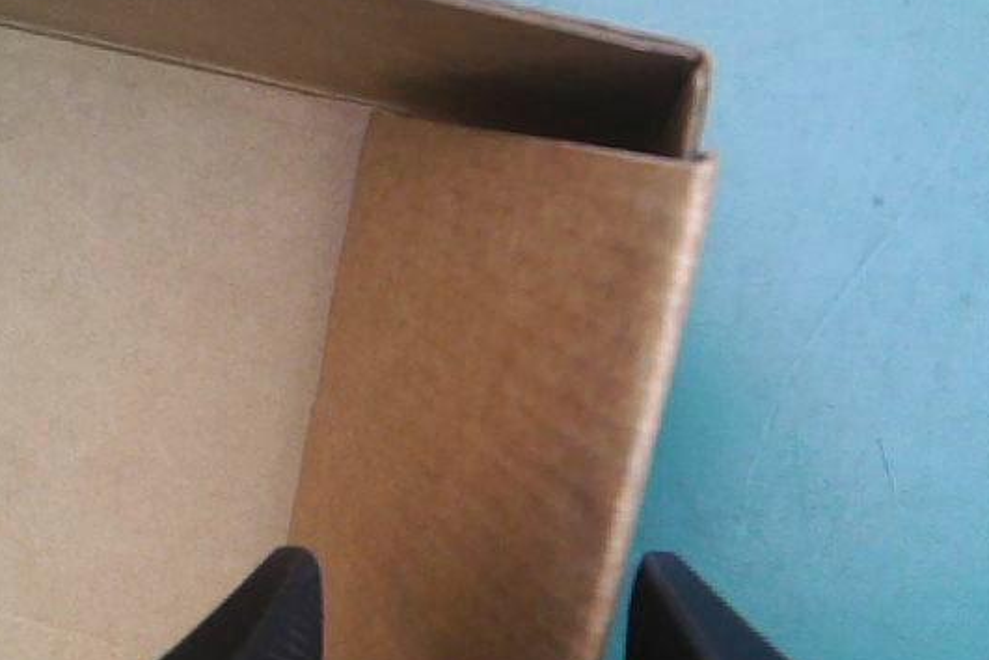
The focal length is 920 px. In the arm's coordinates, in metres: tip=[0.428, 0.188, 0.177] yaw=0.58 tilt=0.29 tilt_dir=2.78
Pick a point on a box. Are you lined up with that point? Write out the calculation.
Box: pixel (261, 260)
Spot straight below the gripper: (473, 616)
Error right in the image ≈ -0.061 m
Error up in the image ≈ 0.045 m
Image right, in the arm's axes = (cos(yaw), sin(yaw)) = (cos(0.58), sin(0.58)) = (0.836, 0.548)
Image up, in the arm's axes = (-sin(yaw), cos(yaw)) = (-0.548, 0.836)
Move = error right × image right + error up × image up = -0.061 × (0.836, 0.548) + 0.045 × (-0.548, 0.836) = (-0.076, 0.004) m
New position = tip + move = (0.428, 0.188) + (-0.076, 0.004) = (0.352, 0.192) m
Length of the move = √((-0.076)² + 0.004²) = 0.076 m
Lined up (within 0.02 m)? 0.076 ≥ 0.02, so no
